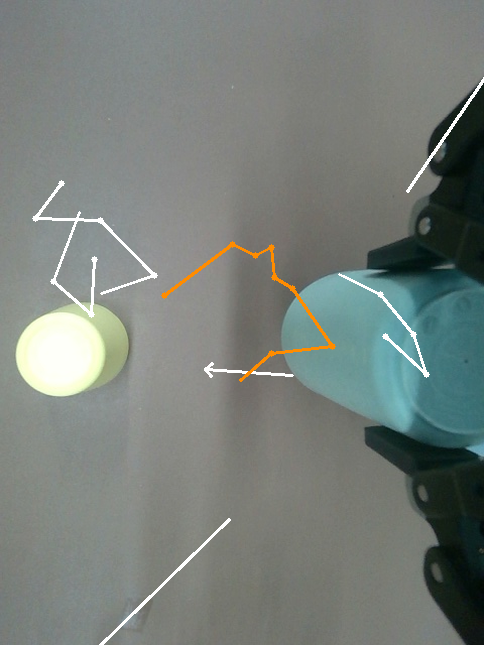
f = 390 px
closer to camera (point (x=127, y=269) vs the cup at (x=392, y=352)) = cup at (x=392, y=352)
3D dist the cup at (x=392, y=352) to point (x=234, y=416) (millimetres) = 268
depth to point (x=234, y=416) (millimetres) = 365
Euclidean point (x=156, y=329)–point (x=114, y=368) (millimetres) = 58
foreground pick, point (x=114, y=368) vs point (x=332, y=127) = point (x=114, y=368)
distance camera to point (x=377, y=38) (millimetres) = 393
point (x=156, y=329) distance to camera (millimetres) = 350
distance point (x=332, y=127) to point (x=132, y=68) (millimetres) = 194
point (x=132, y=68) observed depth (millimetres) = 344
